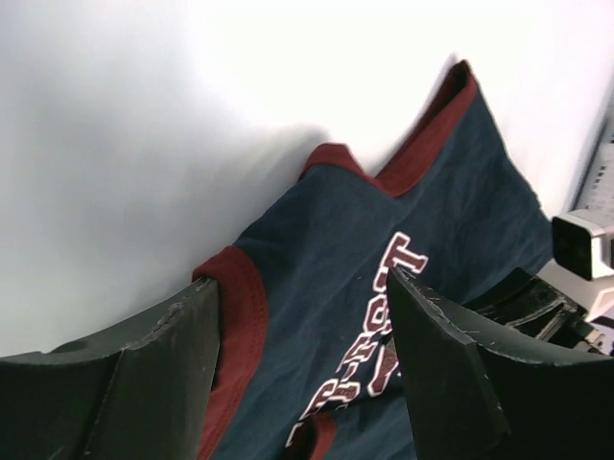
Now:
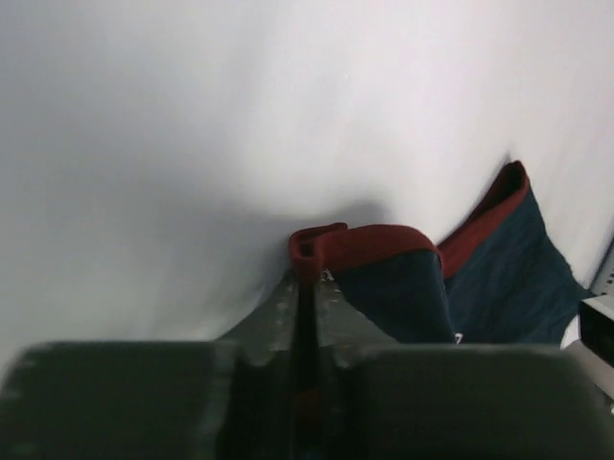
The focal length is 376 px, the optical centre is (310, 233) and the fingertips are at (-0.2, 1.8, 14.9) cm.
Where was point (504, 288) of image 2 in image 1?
[467, 210]
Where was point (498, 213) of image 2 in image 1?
[449, 117]
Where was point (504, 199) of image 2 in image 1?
[453, 102]
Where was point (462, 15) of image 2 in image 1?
out of view
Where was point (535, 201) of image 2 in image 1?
[487, 109]
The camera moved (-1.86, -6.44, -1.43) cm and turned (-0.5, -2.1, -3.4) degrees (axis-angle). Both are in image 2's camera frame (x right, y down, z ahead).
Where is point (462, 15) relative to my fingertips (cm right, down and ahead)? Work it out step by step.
In image 1: out of view, so can't triangulate
Depth ~ 17.2 cm
Right of the camera ~ 7.1 cm
Down from the camera ~ -10.1 cm
From the fingertips = (right, down, depth) - fingertips = (7.1, -10.1, 17.2) - (-0.2, 1.8, 14.9) = (7.3, -11.9, 2.3) cm
If I closed now, would that point be between the fingertips? no
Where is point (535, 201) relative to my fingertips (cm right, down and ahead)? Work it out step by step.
In image 1: (487, 109)
Lens distortion: small
Corrected for the turn = (487, 109) rotated by (0.5, 2.1, 3.4) degrees = (512, 114)
Parallax in y = 114 - 201 = -87 px
Pixels from centre = 114 - 233 = -119 px
Depth = (focal length * move down - pixels from centre * move ahead) / parallax = (376 * (-6.44) - (-119) * (-1.43)) / (-87) = (-2421.44 - 170.17) / (-87) = -2591.61 / (-87) = 29.8 cm
Right of the camera ~ 18.1 cm
Down from the camera ~ -2.5 cm
From the fingertips = (right, down, depth) - fingertips = (18.1, -2.5, 29.8) - (-0.2, 1.8, 14.9) = (18.3, -4.3, 14.9) cm
If I closed now, would that point be between the fingertips? no
